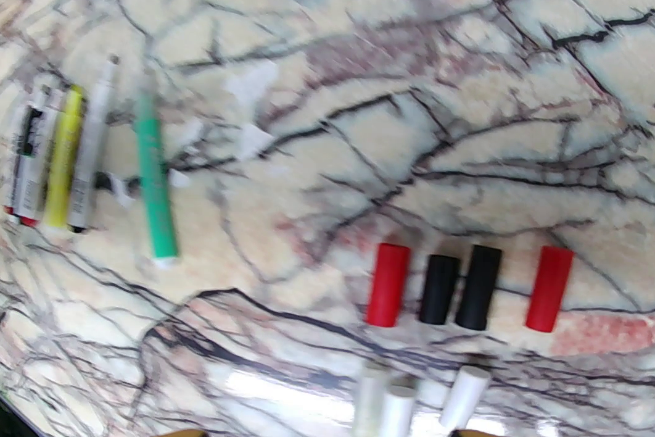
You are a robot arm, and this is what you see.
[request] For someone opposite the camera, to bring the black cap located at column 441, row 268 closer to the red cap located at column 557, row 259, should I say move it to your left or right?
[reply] left
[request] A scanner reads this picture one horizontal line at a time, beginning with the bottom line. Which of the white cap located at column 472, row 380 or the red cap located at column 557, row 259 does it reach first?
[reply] the white cap
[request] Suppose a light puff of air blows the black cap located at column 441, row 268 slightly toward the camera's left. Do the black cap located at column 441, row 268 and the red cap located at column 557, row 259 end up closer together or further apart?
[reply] further apart
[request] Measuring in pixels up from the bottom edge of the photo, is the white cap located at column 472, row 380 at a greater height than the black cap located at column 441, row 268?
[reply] no
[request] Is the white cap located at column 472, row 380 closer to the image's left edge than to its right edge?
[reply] no
